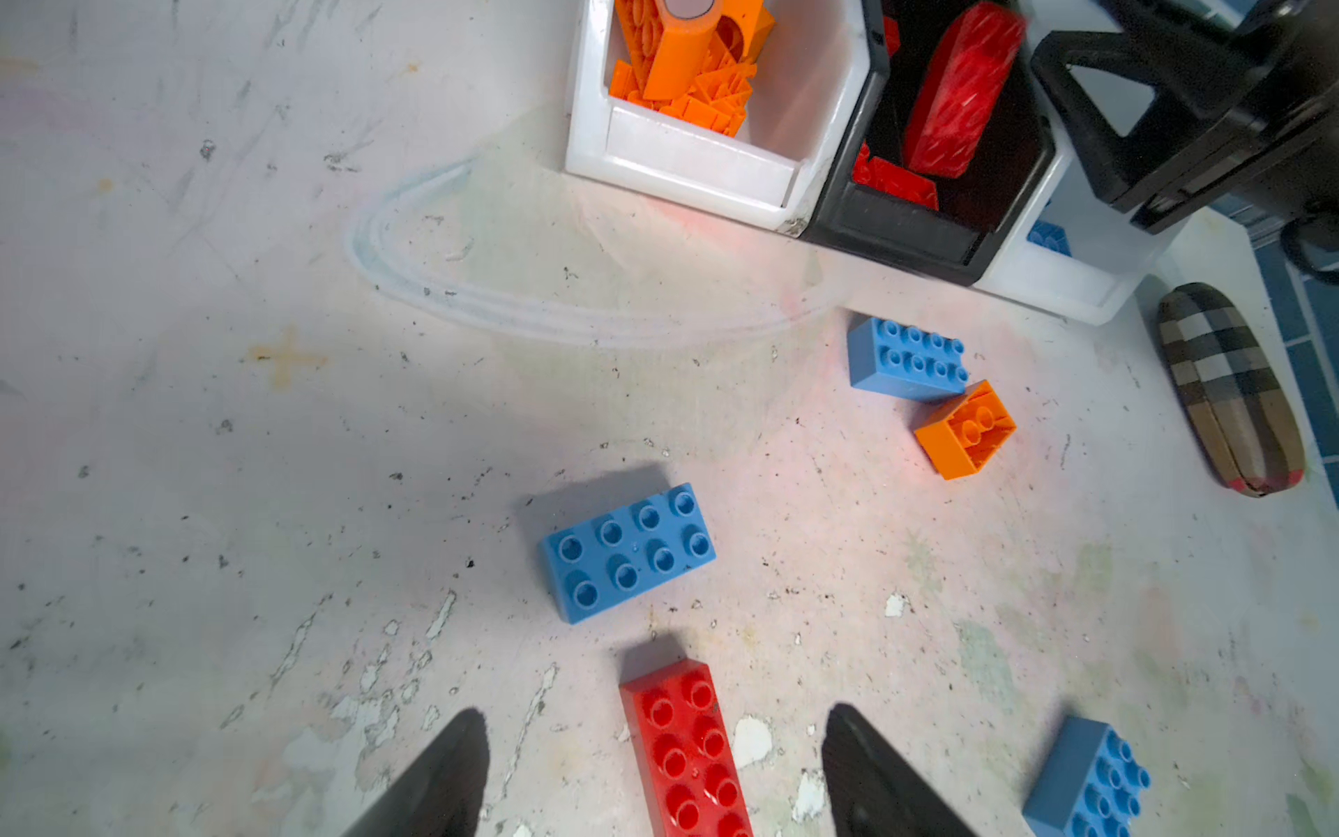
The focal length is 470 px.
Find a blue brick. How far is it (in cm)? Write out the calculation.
Position in the image: (904, 361)
Edges: (848, 349), (968, 375)
Size in the image = sqrt((968 - 848)**2 + (375 - 349)**2) = 123 px
Physical size ~ 7.0 cm
Distance from the camera = focal length * physical size / size in the image = 470 * 7.0 / 123 = 26.7 cm
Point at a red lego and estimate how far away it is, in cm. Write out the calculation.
Position in the image: (690, 780)
Edges: (640, 768), (728, 745)
Size in the image = sqrt((728 - 640)**2 + (768 - 745)**2) = 91 px
Physical size ~ 3.3 cm
Distance from the camera = focal length * physical size / size in the image = 470 * 3.3 / 91 = 17.0 cm
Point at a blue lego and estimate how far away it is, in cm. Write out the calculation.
Position in the image: (630, 550)
Edges: (551, 584), (705, 523)
Size in the image = sqrt((705 - 551)**2 + (584 - 523)**2) = 166 px
Physical size ~ 6.4 cm
Distance from the camera = focal length * physical size / size in the image = 470 * 6.4 / 166 = 18.1 cm
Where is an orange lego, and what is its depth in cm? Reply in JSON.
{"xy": [969, 425], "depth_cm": 25.8}
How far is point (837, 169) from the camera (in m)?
0.22
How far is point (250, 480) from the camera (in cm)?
15.8
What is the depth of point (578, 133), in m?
0.19
